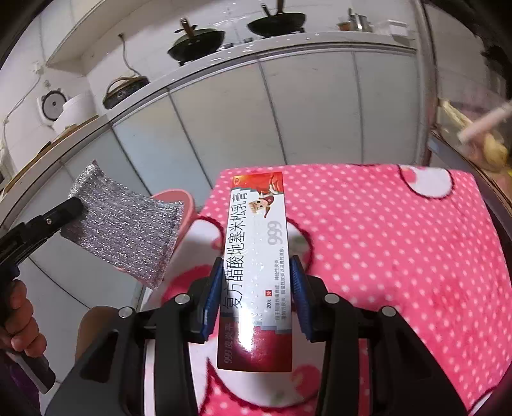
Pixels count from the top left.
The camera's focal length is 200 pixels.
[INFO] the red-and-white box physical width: 0.036 m
